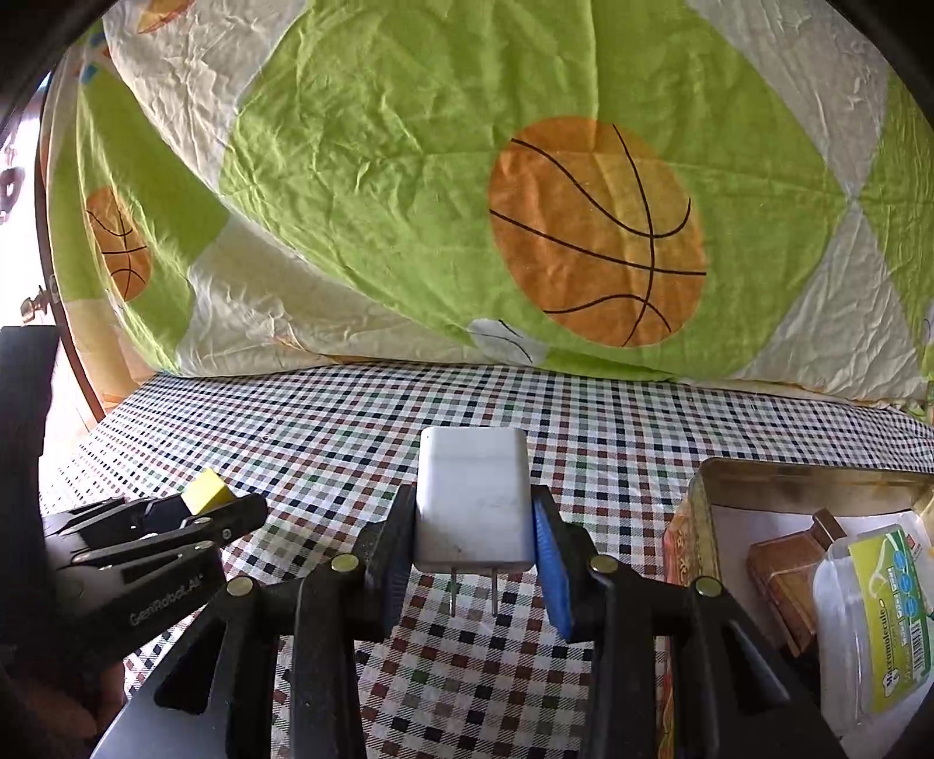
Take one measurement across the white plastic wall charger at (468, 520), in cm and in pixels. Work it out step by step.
Physical span ≈ 3.5 cm
Edge pixels: (416, 520), (532, 520)
Apparent span = 532 - 416 = 116 px
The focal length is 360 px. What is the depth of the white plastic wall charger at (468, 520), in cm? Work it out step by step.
Depth = focal length · physical span / apparent span = 360 · 3.5 / 116 = 10.9 cm
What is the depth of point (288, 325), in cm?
29.8
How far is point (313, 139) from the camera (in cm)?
18.3
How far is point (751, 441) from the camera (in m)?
0.217
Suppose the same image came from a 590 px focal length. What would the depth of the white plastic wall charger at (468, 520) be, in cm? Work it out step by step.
Depth = focal length · physical span / apparent span = 590 · 3.5 / 116 = 17.8 cm
